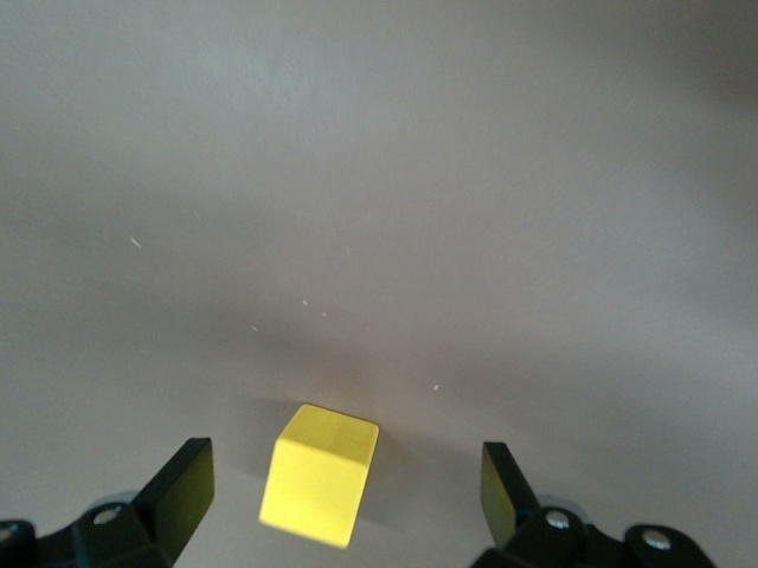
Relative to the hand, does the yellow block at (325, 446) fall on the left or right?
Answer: left
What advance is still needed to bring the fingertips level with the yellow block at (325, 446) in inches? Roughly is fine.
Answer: about 3 in
